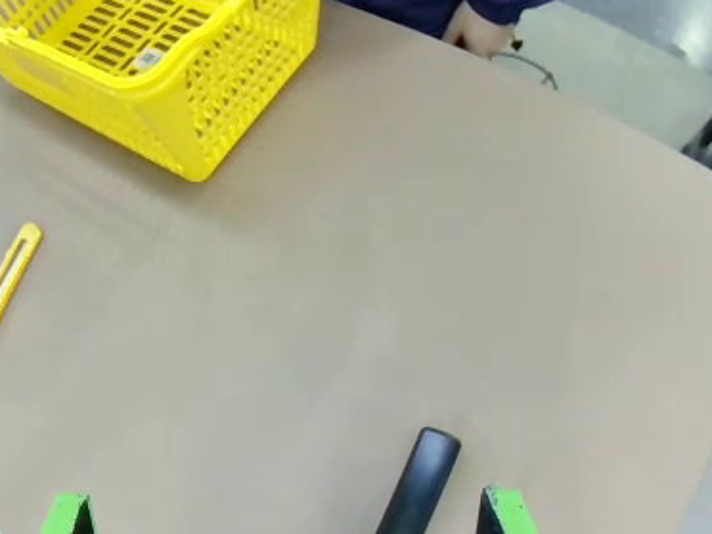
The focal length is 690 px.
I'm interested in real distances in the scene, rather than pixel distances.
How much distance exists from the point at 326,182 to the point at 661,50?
1650 millimetres

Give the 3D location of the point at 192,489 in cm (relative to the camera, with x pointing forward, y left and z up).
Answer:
(49.8, 12.2, -16.8)

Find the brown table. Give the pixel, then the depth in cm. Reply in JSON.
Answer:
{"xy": [295, 293], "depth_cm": 56.0}

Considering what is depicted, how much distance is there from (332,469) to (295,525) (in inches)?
1.94

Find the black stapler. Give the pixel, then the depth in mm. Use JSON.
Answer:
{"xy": [410, 506], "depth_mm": 442}

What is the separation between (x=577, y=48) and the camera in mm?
1847

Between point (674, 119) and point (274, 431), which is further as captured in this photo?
point (674, 119)

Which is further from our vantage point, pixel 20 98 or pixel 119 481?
pixel 20 98

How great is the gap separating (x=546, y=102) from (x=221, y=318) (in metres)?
0.35

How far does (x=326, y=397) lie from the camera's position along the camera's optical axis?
523 millimetres

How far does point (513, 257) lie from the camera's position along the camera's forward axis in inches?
22.17

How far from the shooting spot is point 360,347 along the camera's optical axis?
1.766 ft

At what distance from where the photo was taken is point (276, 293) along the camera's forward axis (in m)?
0.56

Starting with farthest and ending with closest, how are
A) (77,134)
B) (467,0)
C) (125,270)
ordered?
(467,0) → (77,134) → (125,270)

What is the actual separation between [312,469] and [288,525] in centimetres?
4.5

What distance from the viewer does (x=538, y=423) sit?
0.51 metres

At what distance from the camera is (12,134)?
65.0cm

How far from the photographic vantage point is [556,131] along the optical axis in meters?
0.61

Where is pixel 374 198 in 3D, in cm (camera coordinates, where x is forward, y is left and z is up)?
(59.2, -1.6, 5.9)
